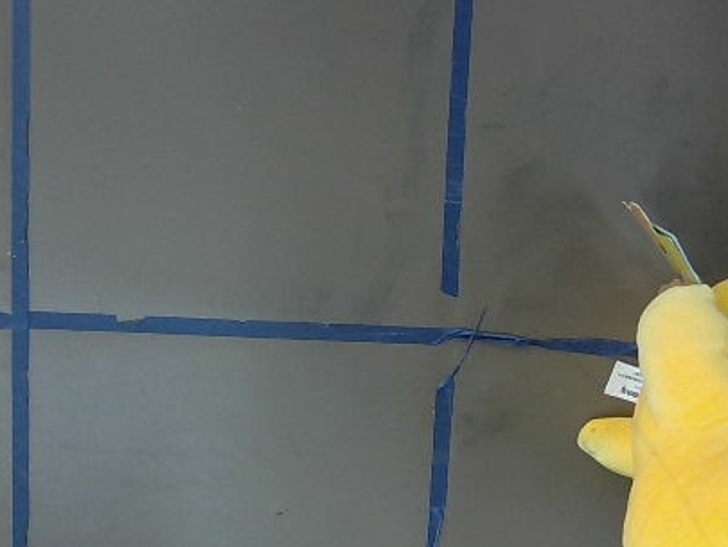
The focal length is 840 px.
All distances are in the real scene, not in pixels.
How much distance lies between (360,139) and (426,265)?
79mm

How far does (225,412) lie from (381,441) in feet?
0.298

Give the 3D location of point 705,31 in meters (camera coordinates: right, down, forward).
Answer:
(0.187, -0.132, 0.460)

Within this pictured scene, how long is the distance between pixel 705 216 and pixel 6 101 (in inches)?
15.44

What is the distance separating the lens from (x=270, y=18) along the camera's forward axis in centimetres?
46.7

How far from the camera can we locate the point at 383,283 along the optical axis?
470 millimetres

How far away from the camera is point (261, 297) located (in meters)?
0.473

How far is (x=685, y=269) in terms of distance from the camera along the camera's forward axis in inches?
17.61

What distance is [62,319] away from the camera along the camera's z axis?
47.7 centimetres

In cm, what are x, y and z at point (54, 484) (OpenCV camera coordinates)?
(-17.8, 12.2, 48.0)

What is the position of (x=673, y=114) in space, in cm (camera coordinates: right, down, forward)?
(17.1, -8.8, 46.2)

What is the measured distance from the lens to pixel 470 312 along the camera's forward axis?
469 millimetres

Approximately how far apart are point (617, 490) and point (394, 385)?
0.467 feet

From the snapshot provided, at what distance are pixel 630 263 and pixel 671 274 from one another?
0.024 metres

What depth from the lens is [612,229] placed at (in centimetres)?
46.5

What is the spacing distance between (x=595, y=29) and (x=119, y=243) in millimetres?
288

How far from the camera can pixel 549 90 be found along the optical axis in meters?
0.463

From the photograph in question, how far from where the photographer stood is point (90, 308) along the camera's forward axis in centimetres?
47.6
